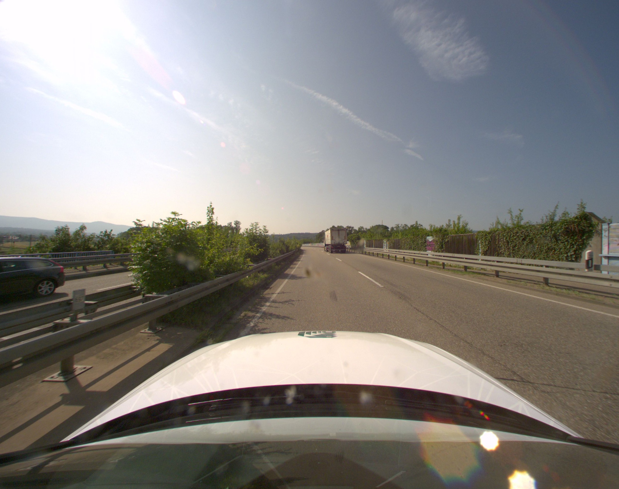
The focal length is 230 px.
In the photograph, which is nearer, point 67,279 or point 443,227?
point 67,279

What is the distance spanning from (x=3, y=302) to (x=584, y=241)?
20.0 meters

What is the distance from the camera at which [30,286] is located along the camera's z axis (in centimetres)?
785

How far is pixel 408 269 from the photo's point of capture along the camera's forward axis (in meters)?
12.8

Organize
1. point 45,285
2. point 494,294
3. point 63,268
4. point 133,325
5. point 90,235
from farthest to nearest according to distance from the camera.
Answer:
point 90,235
point 63,268
point 45,285
point 494,294
point 133,325

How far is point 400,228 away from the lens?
94.0 ft

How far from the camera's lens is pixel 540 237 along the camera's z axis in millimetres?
10441

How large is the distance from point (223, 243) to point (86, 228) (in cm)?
2283

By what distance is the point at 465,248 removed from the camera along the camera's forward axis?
1581 centimetres

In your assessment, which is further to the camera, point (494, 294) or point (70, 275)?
point (70, 275)

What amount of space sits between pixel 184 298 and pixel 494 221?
16233 mm

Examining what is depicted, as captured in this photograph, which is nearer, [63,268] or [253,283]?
[253,283]

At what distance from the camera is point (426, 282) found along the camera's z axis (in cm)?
858

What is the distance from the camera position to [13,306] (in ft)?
23.2

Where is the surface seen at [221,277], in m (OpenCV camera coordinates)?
(-2.39, 0.86, 5.98)

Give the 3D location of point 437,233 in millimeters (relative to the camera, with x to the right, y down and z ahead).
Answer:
(10173, -781, 19121)

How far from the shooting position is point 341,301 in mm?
6260

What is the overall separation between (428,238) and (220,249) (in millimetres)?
19306

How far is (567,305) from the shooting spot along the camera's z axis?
5.33m

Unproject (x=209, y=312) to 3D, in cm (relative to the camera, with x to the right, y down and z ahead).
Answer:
(-224, 147, 495)

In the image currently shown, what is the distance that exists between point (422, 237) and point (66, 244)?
31.1m

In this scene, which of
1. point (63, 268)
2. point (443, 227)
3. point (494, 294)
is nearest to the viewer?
point (494, 294)

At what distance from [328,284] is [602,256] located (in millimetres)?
9816
